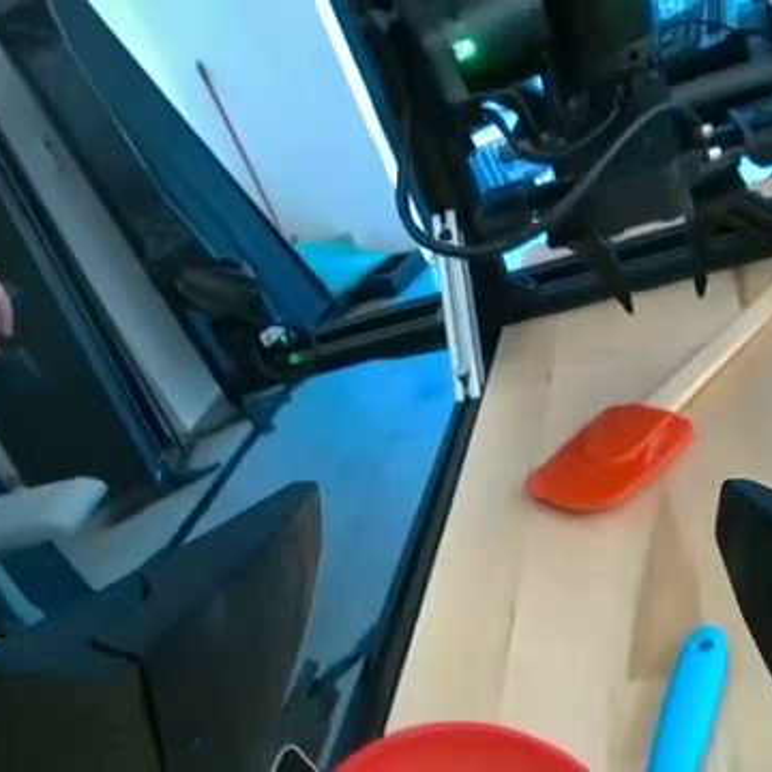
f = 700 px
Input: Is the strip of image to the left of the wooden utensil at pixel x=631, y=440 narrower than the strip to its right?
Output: no
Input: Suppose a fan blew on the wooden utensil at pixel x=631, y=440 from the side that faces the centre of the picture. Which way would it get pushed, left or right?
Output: right
